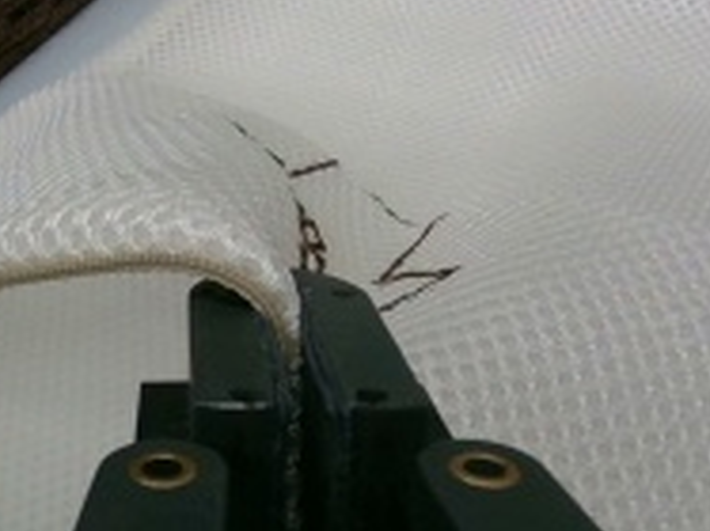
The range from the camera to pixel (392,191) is 9.5 in.
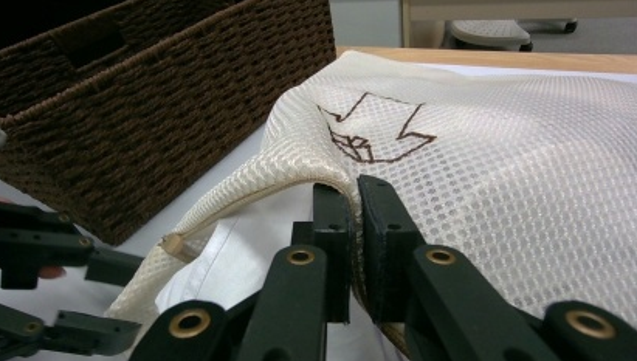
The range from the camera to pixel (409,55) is 18.1 in.
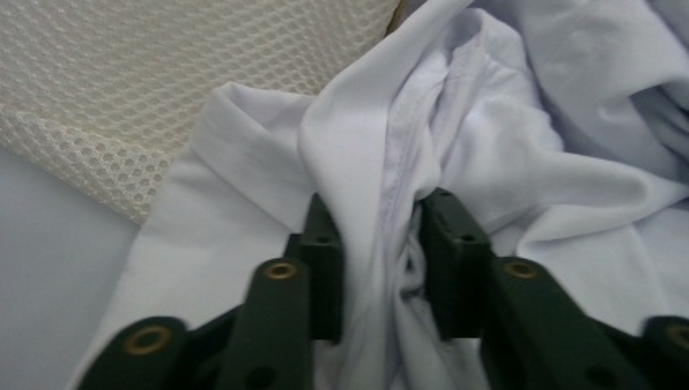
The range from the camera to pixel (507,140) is 4.7 in.
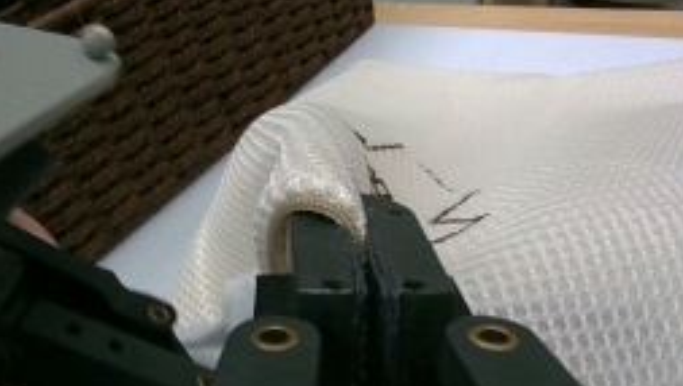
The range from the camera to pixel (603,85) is 13.1 in.
